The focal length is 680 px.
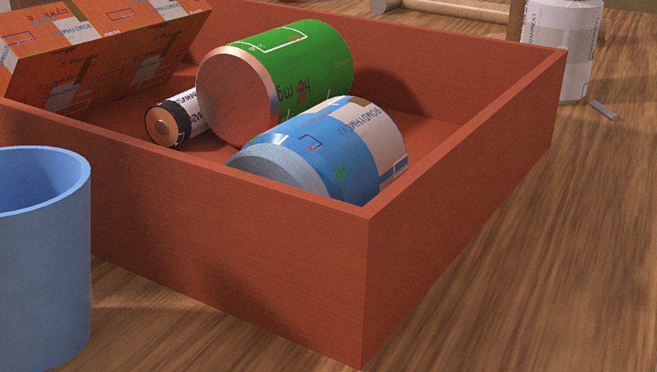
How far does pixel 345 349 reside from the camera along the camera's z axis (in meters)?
0.29

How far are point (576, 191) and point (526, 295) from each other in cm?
13.6

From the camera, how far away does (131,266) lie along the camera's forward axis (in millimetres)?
355

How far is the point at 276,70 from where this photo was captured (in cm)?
45.9

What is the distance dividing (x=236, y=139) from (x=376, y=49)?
0.15 m

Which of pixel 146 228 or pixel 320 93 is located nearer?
pixel 146 228

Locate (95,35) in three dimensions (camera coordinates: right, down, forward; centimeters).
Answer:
(-16.2, -10.5, 47.3)

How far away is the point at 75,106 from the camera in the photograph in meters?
0.53

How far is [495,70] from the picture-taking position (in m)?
0.52

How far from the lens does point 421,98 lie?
55.9 centimetres

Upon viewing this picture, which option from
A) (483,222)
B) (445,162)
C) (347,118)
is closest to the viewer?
(445,162)

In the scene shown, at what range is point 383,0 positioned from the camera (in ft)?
2.97

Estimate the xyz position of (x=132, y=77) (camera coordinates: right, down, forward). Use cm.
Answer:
(-16.2, -9.0, 56.4)

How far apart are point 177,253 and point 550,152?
1.008 feet

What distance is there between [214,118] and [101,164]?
0.16 meters

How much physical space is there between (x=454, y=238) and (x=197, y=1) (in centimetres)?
31.9

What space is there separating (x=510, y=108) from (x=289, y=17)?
10.53 inches

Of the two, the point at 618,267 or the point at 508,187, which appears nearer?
the point at 618,267

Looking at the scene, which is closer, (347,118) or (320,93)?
(347,118)

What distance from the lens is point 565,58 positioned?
0.49 metres

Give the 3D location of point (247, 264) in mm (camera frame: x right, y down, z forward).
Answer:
(-36, 35, 306)

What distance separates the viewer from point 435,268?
1.142ft

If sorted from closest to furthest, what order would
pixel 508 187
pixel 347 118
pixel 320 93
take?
pixel 347 118
pixel 508 187
pixel 320 93
